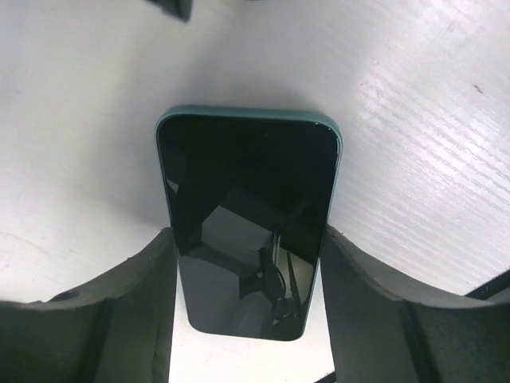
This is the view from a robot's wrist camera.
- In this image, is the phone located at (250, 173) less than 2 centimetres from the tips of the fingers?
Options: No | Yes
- No
